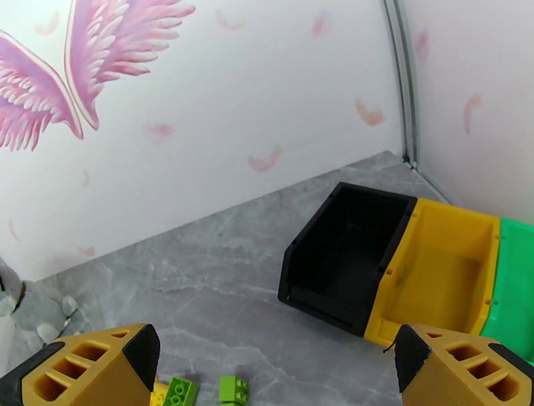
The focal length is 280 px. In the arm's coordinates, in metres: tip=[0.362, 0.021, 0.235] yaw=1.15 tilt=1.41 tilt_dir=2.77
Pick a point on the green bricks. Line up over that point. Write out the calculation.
Green bricks: pixel (234, 389)
Going straight down, the gripper lands: below the image
Error right in the image ~ -0.105 m
Error up in the image ~ 0.039 m
Image right, in the arm's axes = (cos(yaw), sin(yaw)) = (cos(1.15), sin(1.15)) = (0.408, 0.913)
Image up, in the arm's axes = (-sin(yaw), cos(yaw)) = (-0.913, 0.408)
Move = error right * image right + error up * image up = -0.105 * (0.408, 0.913) + 0.039 * (-0.913, 0.408) = (-0.078, -0.080) m
Goal = tip + move = (0.362, 0.021) + (-0.078, -0.080) = (0.284, -0.059) m
Distance to move = sqrt((-0.078)**2 + (-0.080)**2) = 0.112 m
Lined up already (within 0.02 m)? 0.112 >= 0.02, so no
